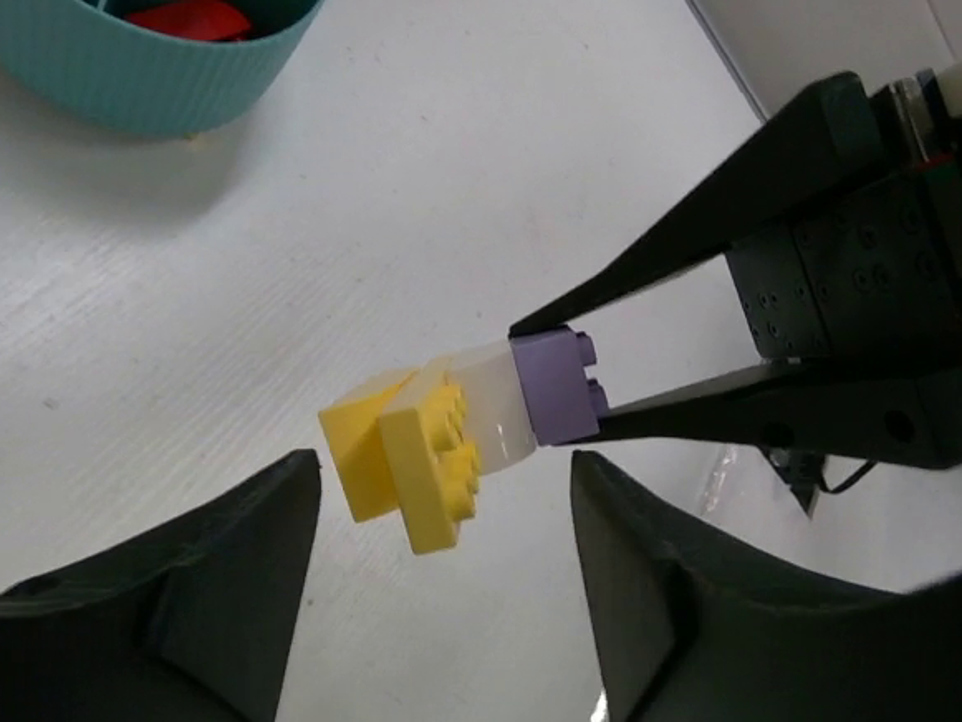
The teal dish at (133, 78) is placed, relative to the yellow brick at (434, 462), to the left in this shot.
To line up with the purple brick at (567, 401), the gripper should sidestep right.
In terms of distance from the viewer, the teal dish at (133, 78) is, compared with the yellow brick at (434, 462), farther.
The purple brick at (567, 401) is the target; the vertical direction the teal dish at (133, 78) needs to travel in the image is down.
